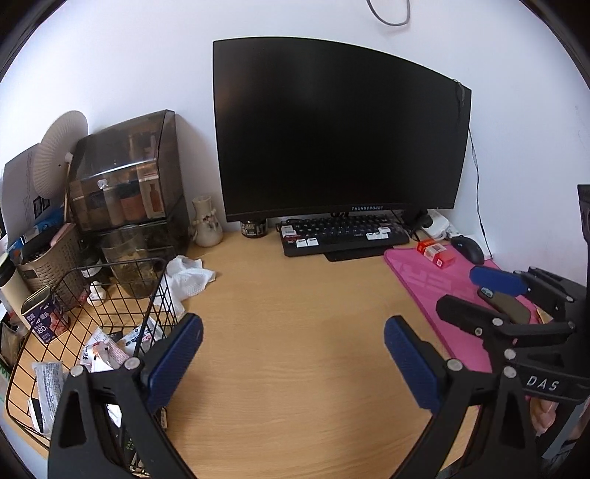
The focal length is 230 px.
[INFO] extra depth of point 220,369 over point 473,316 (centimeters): 15.7
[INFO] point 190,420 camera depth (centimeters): 19.2
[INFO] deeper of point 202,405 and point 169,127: point 169,127
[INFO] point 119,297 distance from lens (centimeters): 35.2
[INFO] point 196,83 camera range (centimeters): 36.0
